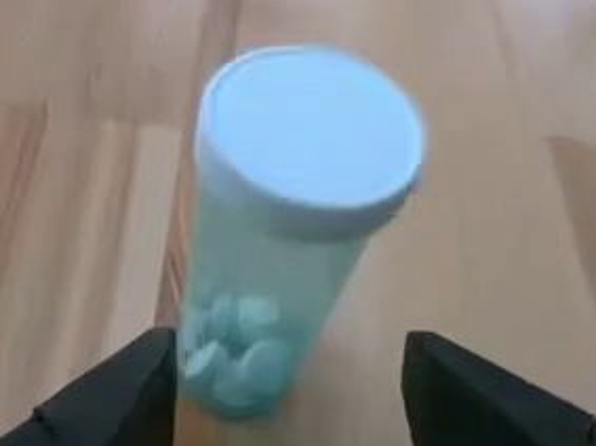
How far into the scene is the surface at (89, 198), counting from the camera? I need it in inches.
about 5.6 in

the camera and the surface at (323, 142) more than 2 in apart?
yes

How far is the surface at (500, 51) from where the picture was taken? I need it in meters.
about 0.209 m

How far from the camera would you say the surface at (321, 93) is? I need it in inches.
about 3.2 in

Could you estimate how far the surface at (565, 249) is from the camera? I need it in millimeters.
about 164 mm

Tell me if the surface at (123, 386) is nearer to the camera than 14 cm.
yes

